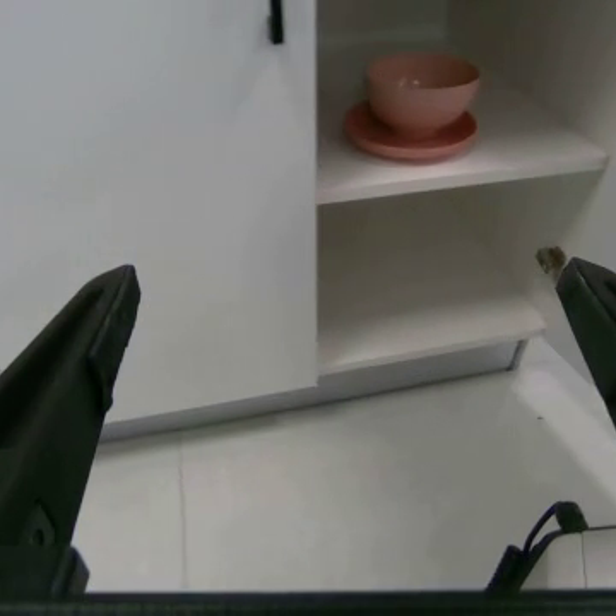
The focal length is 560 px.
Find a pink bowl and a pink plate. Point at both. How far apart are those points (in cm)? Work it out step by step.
Pink bowl: pixel (426, 93), depth ~ 63.1 cm
Pink plate: pixel (373, 137), depth ~ 66.3 cm
Gap across the image ~ 7.0 cm
Depth gap = 66.3 - 63.1 = 3.2 cm
Straight-line distance = sqrt(gap across the image**2 + depth gap**2) = sqrt(7.0**2 + 3.2**2) = 7.7 cm
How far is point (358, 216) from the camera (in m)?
1.013
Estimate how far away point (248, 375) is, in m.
0.730
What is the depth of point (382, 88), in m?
0.651
